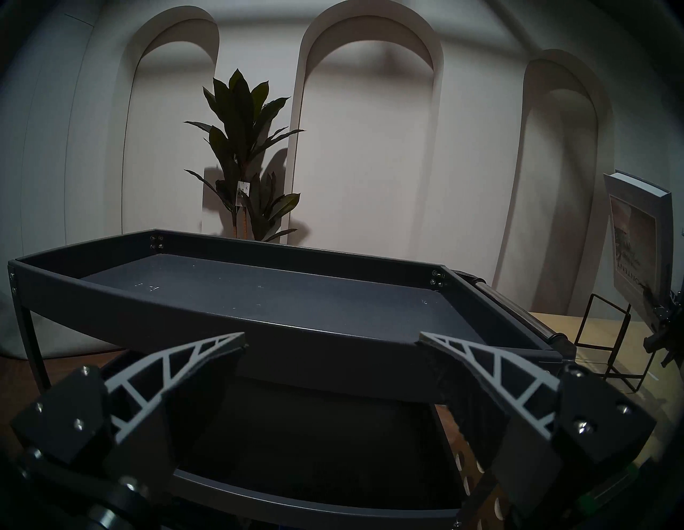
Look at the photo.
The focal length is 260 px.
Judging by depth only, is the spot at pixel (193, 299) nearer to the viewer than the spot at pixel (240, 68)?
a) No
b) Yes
b) Yes
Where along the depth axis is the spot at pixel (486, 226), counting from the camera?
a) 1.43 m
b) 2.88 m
a) 1.43 m
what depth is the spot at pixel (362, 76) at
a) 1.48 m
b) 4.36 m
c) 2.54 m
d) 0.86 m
a) 1.48 m
